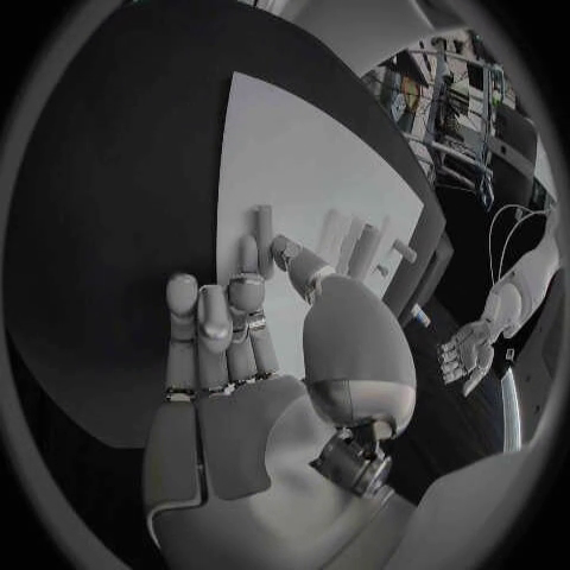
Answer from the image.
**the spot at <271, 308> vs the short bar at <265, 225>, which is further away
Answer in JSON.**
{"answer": "spot at <271, 308>"}

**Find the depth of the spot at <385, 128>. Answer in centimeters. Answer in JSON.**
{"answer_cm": 12.6}

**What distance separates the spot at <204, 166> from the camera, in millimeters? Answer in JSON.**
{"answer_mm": 91}

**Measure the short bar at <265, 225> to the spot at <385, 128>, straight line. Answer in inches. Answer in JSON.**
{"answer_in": 6.8}

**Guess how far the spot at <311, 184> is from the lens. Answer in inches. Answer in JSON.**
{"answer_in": 5.1}

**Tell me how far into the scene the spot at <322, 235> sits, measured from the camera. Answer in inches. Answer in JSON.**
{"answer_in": 6.5}

